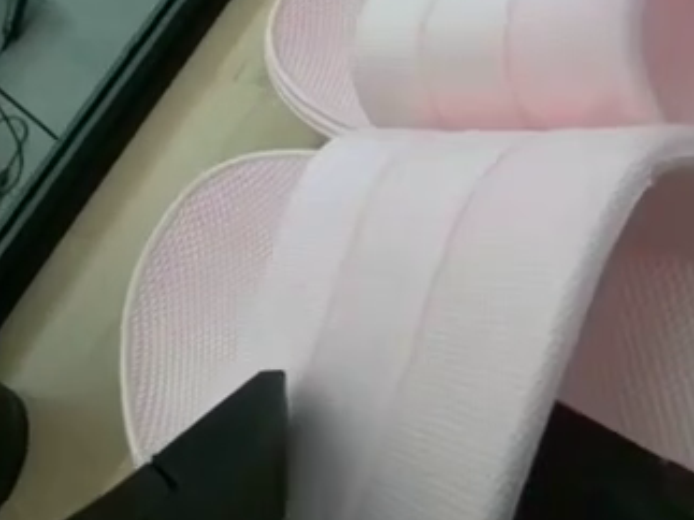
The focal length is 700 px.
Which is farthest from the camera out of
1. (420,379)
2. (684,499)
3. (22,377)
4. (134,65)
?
(134,65)

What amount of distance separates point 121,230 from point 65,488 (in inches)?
4.30

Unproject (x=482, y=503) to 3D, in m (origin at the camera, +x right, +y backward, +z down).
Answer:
(0.015, -0.076, 0.027)

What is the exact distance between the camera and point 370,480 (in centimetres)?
8.6

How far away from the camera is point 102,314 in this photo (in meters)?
0.276

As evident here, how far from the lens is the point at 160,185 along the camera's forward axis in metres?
0.301

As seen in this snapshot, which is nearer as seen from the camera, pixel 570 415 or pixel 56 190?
pixel 570 415

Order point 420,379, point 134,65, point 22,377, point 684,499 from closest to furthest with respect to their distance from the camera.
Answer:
1. point 684,499
2. point 420,379
3. point 22,377
4. point 134,65

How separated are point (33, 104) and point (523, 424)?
2188 millimetres

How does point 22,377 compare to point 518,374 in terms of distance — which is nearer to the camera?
point 518,374

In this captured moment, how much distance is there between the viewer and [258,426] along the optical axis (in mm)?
84

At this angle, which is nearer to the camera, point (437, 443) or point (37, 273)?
point (437, 443)

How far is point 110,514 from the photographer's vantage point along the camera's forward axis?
6.2cm

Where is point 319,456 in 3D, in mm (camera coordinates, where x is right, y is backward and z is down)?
(-4, -94, 27)

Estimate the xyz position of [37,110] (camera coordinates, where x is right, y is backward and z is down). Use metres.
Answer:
(-0.895, -1.968, -0.430)

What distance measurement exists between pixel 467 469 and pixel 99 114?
283 millimetres

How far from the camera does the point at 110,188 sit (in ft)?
1.034

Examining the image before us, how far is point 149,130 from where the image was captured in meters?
0.324

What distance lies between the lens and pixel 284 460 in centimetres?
9.7

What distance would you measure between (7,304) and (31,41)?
221.2cm

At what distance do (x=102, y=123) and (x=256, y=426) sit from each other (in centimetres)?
26.6

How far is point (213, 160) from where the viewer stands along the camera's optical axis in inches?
11.58
